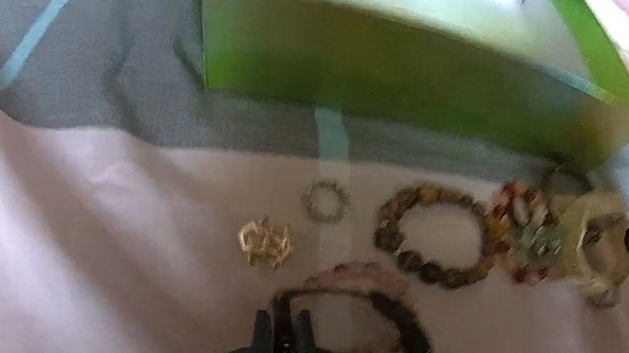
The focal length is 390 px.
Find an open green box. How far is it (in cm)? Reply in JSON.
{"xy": [406, 73], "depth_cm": 17.1}
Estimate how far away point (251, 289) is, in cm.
16.5
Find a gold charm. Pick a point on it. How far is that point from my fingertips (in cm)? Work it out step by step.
Where the fingertips would meet: at (278, 324), depth ≈ 13.1 cm
Gold charm: at (265, 242), depth ≈ 16.1 cm
Forward = object depth - fingertip depth = 16.1 - 13.1 = 3.0 cm
Right of the fingertips ≈ -0.5 cm
Down from the fingertips ≈ -2.7 cm
Straight-line distance = √(forward² + right² + down²) = √(3.0² + (-0.5)² + (-2.7)²) = 4.1 cm
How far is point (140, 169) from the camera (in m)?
0.177
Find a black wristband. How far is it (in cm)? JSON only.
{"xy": [410, 336], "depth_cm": 16.1}
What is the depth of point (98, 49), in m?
0.203
